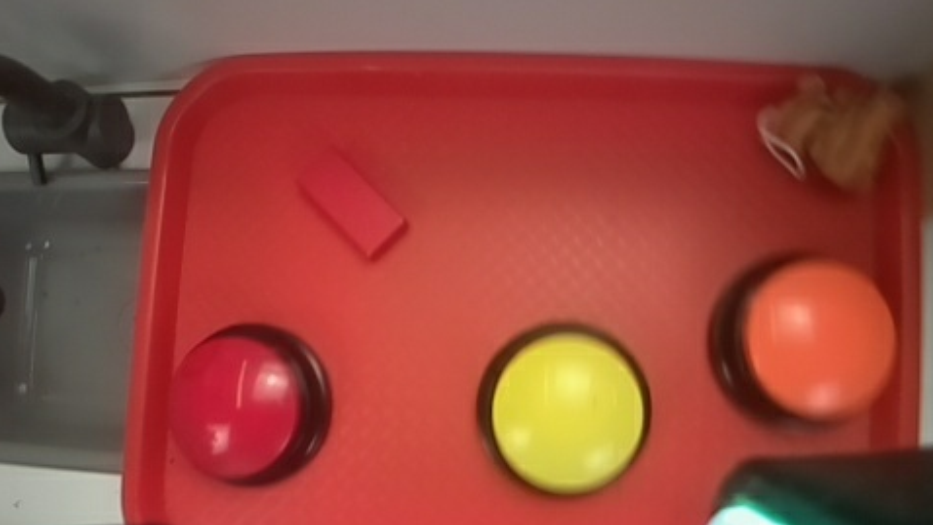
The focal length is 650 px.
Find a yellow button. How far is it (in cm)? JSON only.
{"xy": [567, 408], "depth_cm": 30.3}
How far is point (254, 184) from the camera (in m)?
0.36
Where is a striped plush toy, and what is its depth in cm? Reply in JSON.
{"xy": [826, 129], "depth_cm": 31.2}
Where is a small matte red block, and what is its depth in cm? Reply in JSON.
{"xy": [354, 205], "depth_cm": 33.9}
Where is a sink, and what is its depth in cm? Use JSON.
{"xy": [28, 326], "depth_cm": 36.7}
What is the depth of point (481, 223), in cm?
34.3
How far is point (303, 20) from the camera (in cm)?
32.4
